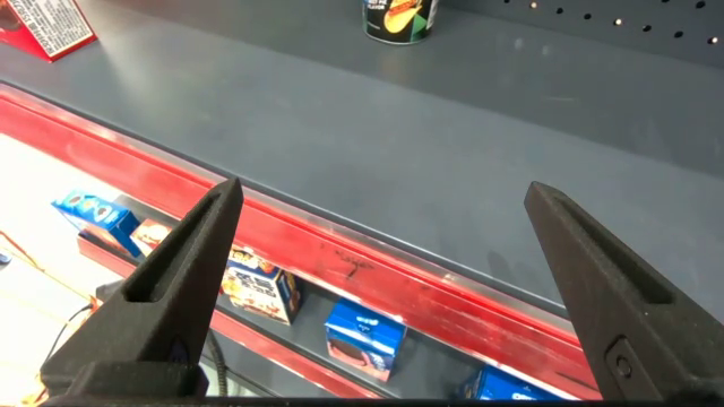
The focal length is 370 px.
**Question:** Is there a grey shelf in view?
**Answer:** Yes

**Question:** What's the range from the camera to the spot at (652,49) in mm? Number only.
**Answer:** 336

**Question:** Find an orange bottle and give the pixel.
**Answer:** Can't see any orange bottle

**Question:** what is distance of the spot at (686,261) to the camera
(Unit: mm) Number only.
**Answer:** 197

